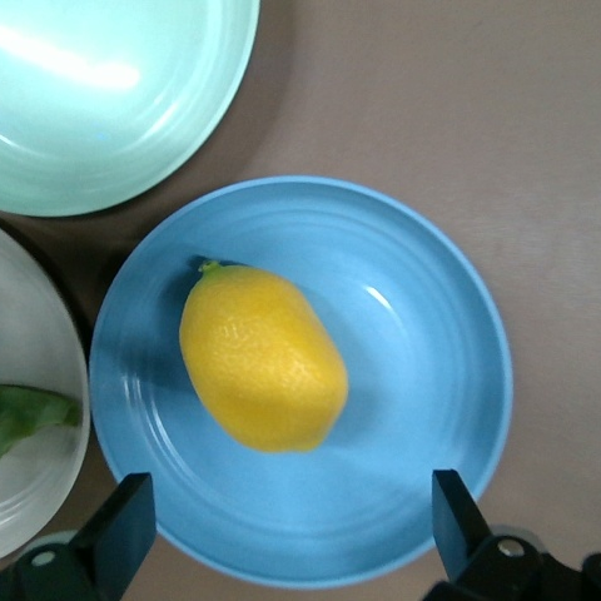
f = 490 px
[request] To bring the mint-green plate at (61, 64) to the blue plate at (380, 299), should the robot move it toward the left or the right side of the image?
[reply] right
[request] In the frame, which way do you look from the blue plate at (380, 299) to find the mint-green plate at (61, 64): down or up?
[reply] up
